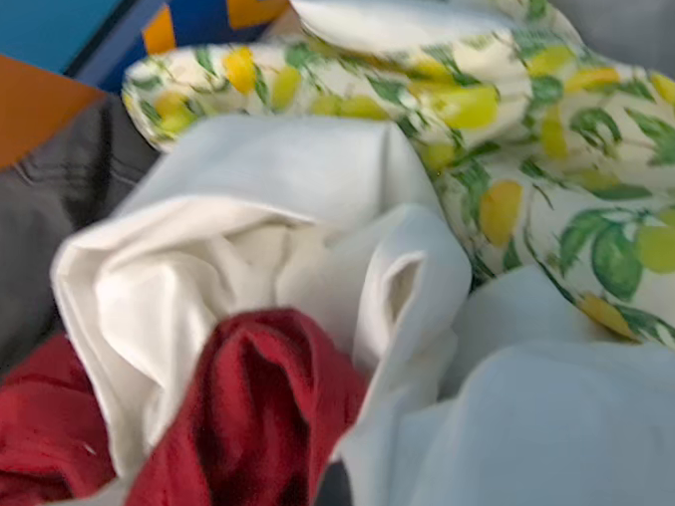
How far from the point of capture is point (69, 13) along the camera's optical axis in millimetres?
399

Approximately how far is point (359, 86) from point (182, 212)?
0.084 metres

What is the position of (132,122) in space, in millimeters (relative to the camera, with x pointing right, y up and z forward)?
(-117, 73, 384)

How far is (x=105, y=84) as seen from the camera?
457 millimetres

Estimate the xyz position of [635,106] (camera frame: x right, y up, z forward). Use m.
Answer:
(0.104, 0.048, 0.224)

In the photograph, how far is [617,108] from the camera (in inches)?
8.94

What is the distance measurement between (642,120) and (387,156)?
3.54 inches

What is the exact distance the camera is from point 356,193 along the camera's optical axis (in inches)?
9.52

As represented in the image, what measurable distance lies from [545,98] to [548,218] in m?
0.049

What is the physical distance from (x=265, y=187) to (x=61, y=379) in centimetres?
12.7

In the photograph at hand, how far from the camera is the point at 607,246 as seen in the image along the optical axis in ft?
0.642

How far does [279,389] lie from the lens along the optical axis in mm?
207

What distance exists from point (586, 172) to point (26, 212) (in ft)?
0.984

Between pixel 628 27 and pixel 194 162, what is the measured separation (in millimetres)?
186

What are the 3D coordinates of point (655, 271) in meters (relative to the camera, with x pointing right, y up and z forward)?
(0.087, -0.004, 0.184)

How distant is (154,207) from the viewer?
0.254 m

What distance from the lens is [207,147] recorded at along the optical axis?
27.0 centimetres

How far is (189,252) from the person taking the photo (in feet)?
0.841
